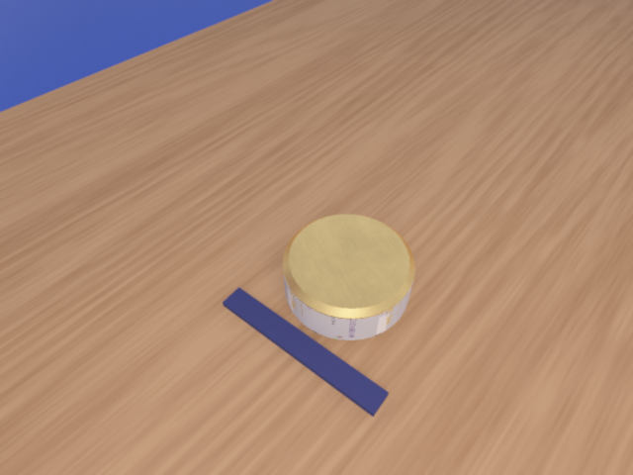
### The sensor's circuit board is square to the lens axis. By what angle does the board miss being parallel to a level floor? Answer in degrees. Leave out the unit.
42

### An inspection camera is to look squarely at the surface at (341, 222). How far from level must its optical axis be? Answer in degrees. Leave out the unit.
90

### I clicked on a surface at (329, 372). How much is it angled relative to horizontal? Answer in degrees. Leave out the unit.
1

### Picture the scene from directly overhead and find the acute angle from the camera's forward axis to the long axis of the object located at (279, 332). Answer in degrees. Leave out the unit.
52

